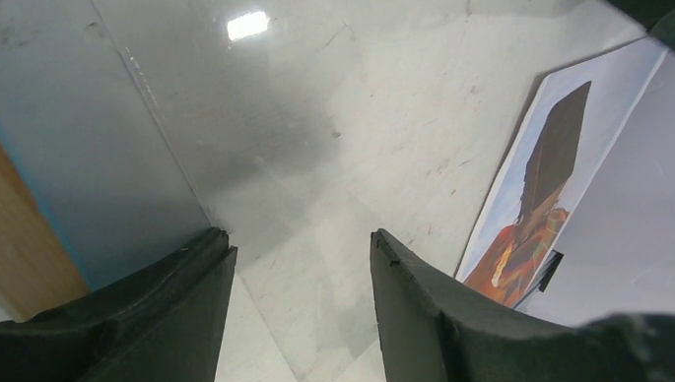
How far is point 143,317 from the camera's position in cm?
7.5

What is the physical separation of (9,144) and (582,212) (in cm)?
68.0

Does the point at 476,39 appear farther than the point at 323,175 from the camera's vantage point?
Yes

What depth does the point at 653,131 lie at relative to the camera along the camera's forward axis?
1.671 ft

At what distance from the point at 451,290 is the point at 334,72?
85 millimetres

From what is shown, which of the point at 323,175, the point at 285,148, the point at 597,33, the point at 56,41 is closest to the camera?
the point at 56,41

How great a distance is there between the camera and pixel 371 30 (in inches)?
5.74

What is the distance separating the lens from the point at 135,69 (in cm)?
9.8

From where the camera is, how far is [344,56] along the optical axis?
14.4 centimetres

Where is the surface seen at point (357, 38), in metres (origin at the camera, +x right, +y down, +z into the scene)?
(0.006, -0.051, 0.144)

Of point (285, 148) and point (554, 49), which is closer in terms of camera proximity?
point (285, 148)

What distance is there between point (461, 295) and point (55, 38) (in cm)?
9.9

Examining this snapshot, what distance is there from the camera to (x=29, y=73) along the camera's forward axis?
0.084 metres

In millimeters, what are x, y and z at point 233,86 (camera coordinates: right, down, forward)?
(-30, -30, 120)

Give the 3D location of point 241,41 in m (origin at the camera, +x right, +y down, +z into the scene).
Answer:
(-0.026, -0.041, 0.114)

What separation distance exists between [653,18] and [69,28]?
0.312m

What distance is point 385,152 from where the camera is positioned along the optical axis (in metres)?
0.194

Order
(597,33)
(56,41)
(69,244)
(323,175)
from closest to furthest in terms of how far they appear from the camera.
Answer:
1. (56,41)
2. (69,244)
3. (323,175)
4. (597,33)

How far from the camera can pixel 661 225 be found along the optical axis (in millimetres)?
551

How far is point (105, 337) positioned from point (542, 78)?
28.1 centimetres

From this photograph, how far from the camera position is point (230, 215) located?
0.481 feet

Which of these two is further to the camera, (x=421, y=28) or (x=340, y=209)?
(x=340, y=209)

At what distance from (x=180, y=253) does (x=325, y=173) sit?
75 millimetres
